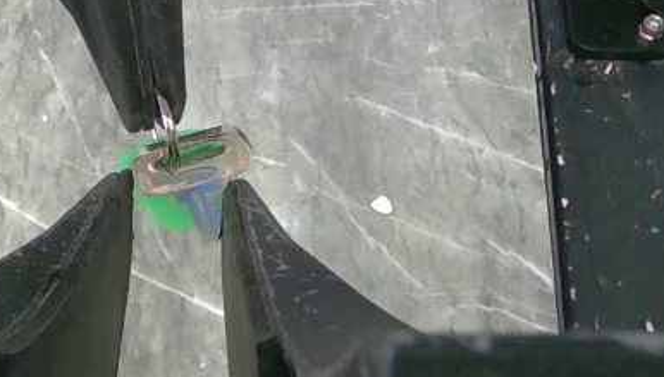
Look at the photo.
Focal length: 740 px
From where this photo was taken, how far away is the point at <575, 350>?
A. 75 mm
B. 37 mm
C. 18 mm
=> B.
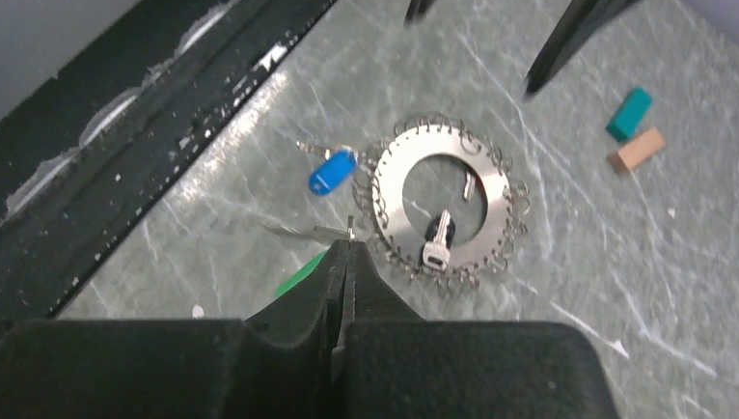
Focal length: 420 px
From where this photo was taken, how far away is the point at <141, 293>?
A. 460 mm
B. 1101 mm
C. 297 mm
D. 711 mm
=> C.
